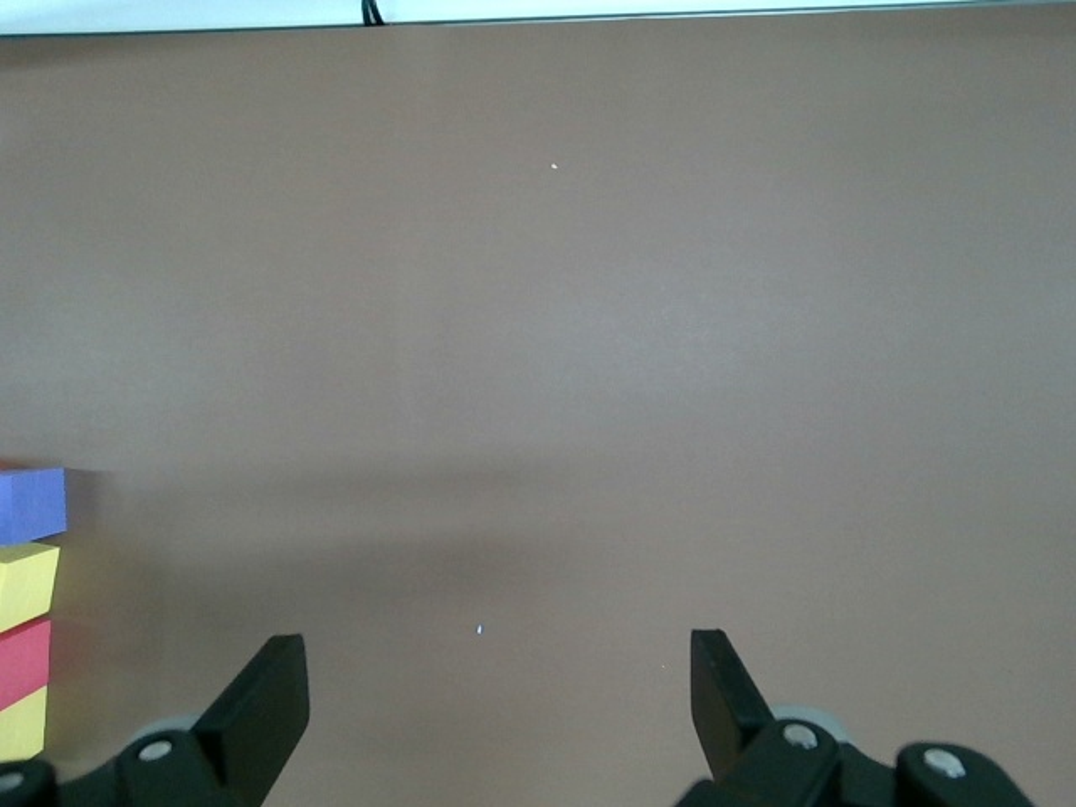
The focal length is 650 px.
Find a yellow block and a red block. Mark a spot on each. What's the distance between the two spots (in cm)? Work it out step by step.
Yellow block: at (27, 564), depth: about 57.1 cm
Red block: at (31, 648), depth: about 58.4 cm
Offset across the image: about 8.0 cm
Depth offset = 58.4 - 57.1 = 1.3 cm
Straight-line distance = sqrt(offset across the image^2 + depth offset^2) = sqrt(8.0^2 + 1.3^2) = 8.1 cm
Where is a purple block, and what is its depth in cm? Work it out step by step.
Location: (31, 495)
Opposite edges: (33, 469), (33, 538)
Size in pixels = 538 - 469 = 69 px
Physical size: about 6.1 cm
Distance from the camera = focal length * physical size / size in pixels = 650 * 6.1 / 69 = 57.5 cm
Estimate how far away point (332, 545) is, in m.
0.60
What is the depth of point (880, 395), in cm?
58.8
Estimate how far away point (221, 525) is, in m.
0.60
